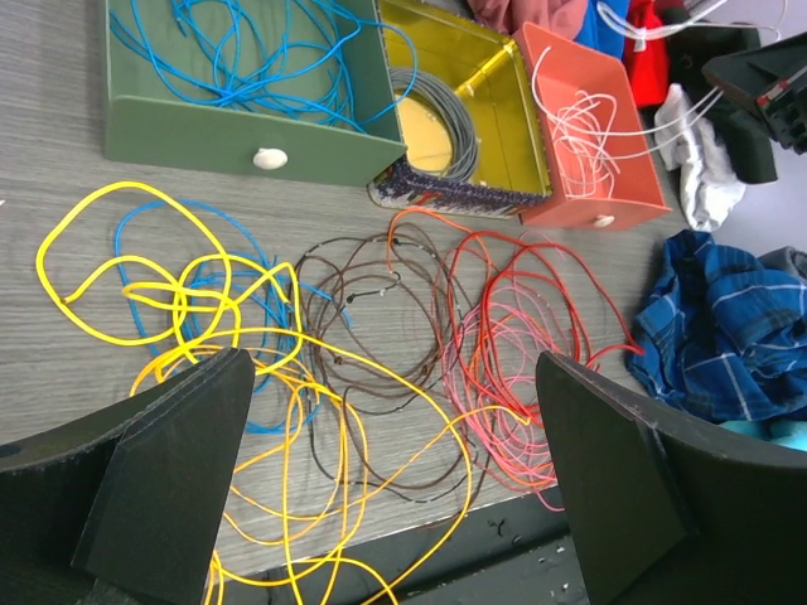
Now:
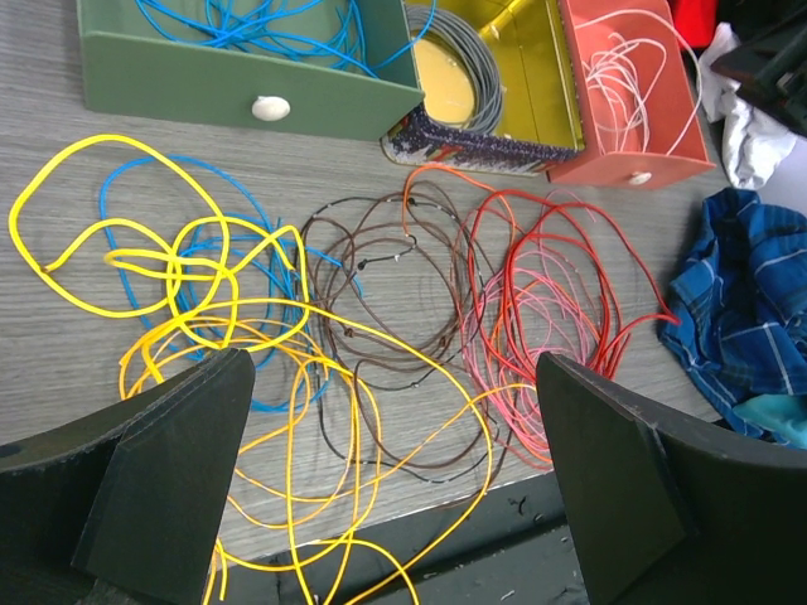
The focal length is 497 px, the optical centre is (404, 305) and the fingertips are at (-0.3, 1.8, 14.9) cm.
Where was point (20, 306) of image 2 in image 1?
[40, 335]
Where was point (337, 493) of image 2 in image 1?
[326, 512]
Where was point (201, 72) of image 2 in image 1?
[210, 128]
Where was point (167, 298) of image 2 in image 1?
[173, 327]
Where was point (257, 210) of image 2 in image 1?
[255, 248]
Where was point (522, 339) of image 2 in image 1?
[499, 368]
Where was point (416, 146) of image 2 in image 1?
[399, 192]
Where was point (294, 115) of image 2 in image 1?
[290, 164]
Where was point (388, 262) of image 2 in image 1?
[374, 297]
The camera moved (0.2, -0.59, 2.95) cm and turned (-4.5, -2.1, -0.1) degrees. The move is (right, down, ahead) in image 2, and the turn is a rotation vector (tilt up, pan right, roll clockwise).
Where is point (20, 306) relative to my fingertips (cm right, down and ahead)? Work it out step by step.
In image 1: (40, 335)
Lens distortion: small
Without the rotation = (40, 335) rotated by (4.5, 2.1, 0.1) degrees = (68, 295)
Disparity in x = 68 - 20 = 48 px
Pixels from centre = 68 - 404 = -336 px
Depth = (focal length * move right - pixels from centre * move ahead) / disparity = (497 * 0.2 - (-336) * 2.95) / 48 = (99.4 - (-991.2)) / 48 = 1090.6 / 48 = 22.7 cm
Right of the camera: about -17.8 cm
Down from the camera: about 0.1 cm
Offset = (right, down, depth) - fingertips = (-17.8, 0.1, 22.7) - (-0.3, 1.8, 14.9) = (-17.5, -1.7, 7.8) cm
Between the fingers? no
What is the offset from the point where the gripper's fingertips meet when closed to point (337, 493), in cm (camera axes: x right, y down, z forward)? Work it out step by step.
In image 1: (326, 512)
Lens distortion: small
Without the rotation = (326, 512) rotated by (4.5, 2.1, 0.1) degrees = (346, 467)
Disparity in y = 467 - 493 = -26 px
Pixels from centre = 467 - 305 = 162 px
Depth = (focal length * move down - pixels from centre * move ahead) / disparity = (497 * (-0.59) - 162 * 2.95) / (-26) = (-293.23 - 477.9) / (-26) = -771.13 / (-26) = 29.7 cm
Right of the camera = (x - centre x) * depth / focal length = (337 - 404) * 29.7 / 497 = -4.0 cm
Down from the camera = (y - centre y) * depth / focal length = (493 - 305) * 29.7 / 497 = 11.2 cm
Offset = (right, down, depth) - fingertips = (-4.0, 11.2, 29.7) - (-0.3, 1.8, 14.9) = (-3.7, 9.4, 14.8) cm
Between the fingers? no
